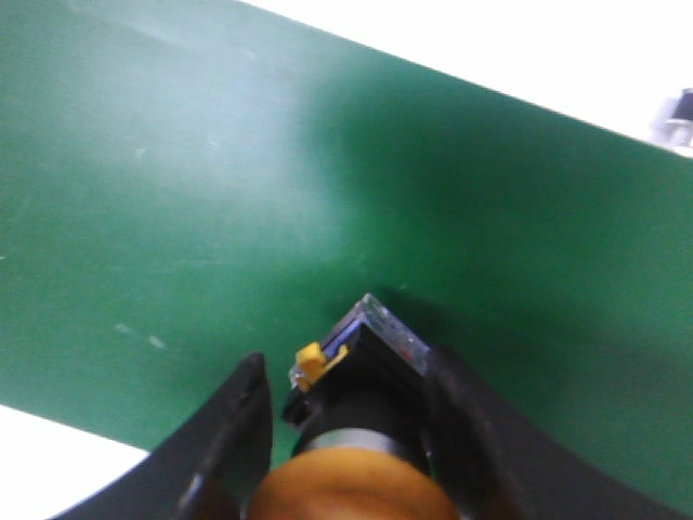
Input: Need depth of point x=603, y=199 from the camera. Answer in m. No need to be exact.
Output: That's 0.16 m.
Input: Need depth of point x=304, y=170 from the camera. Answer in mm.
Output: About 157 mm from the camera.
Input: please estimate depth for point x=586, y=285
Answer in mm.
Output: 162 mm.
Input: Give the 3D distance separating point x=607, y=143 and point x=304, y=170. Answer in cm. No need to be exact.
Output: Best guess: 9 cm.
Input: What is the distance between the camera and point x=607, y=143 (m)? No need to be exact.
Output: About 0.15 m.
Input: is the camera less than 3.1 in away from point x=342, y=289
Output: No
